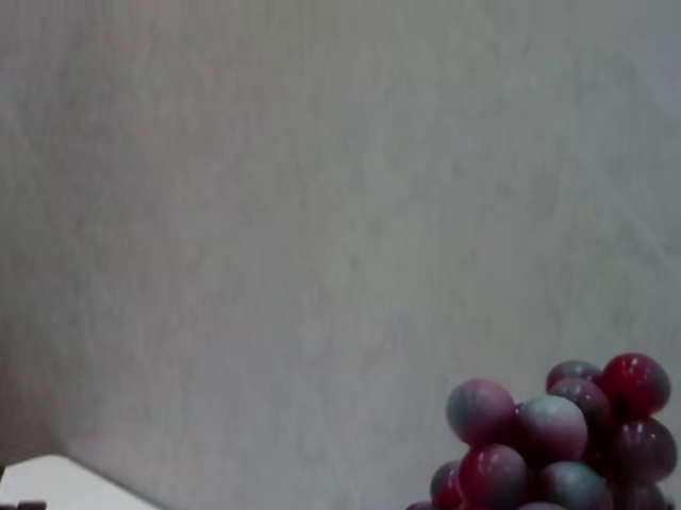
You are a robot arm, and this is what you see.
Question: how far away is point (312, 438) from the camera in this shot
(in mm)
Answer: I'd estimate 673 millimetres.

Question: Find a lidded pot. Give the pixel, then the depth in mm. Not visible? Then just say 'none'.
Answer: none

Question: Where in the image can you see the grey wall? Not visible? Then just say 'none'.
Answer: (267, 213)

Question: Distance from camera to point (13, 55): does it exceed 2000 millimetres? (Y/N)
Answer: N

